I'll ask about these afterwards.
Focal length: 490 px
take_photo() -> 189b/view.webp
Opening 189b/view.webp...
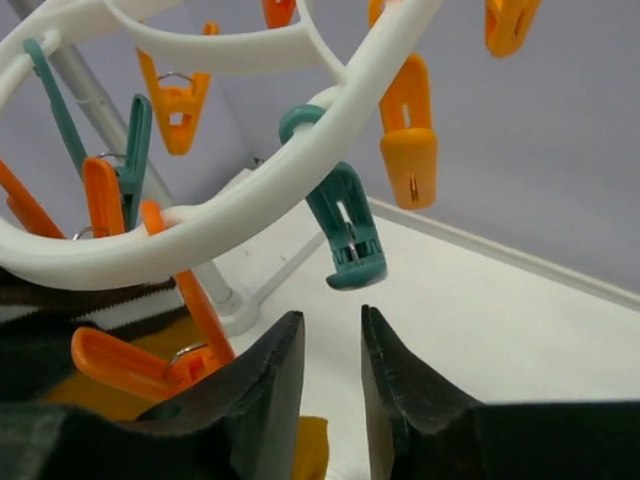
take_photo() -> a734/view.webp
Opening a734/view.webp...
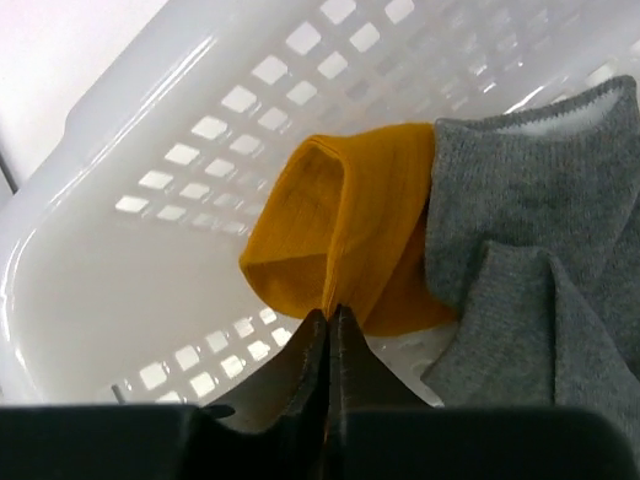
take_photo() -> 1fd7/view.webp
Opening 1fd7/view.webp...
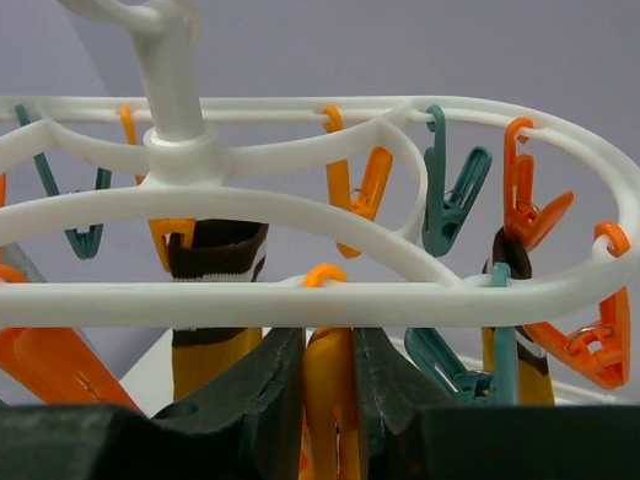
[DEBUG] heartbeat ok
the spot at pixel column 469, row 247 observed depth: 504 millimeters.
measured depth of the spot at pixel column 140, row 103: 206 millimeters.
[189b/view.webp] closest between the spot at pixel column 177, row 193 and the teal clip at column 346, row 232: The teal clip at column 346, row 232.
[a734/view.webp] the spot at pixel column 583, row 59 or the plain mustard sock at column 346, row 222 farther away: The spot at pixel column 583, row 59.
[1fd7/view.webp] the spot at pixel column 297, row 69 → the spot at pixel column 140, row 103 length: 292 millimeters.
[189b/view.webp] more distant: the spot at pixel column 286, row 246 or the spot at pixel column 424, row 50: The spot at pixel column 286, row 246.
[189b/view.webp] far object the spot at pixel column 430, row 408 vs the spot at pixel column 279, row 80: The spot at pixel column 279, row 80.
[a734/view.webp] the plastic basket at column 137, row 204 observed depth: 131 millimeters.
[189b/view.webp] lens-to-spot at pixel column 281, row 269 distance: 605 millimeters.
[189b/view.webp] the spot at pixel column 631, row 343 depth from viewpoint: 455 millimeters.
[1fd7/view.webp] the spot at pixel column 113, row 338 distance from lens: 673 millimeters.
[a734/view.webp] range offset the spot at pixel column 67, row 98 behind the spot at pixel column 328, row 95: 124 millimeters.
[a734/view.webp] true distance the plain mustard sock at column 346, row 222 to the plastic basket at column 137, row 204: 55 millimeters.
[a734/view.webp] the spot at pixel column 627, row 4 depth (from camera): 148 millimeters.
